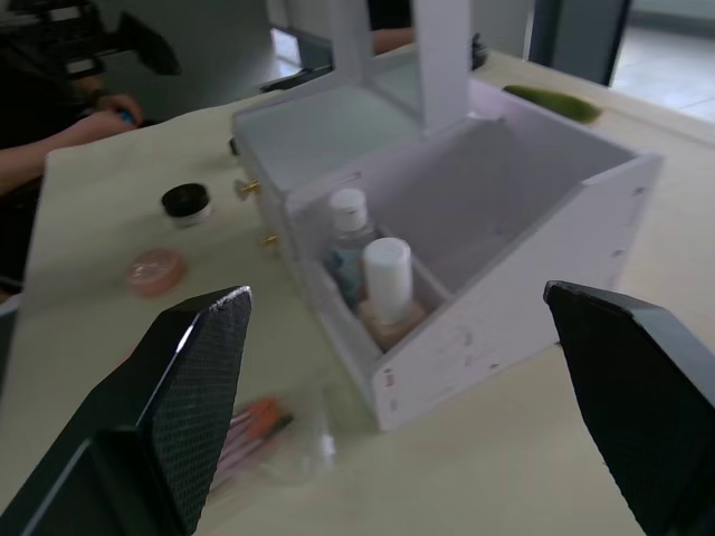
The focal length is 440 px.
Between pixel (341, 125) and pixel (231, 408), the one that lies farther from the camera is pixel (341, 125).
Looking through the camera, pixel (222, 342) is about 0.083 m away.
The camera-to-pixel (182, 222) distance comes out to 0.476 m.
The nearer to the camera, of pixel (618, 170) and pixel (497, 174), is pixel (618, 170).
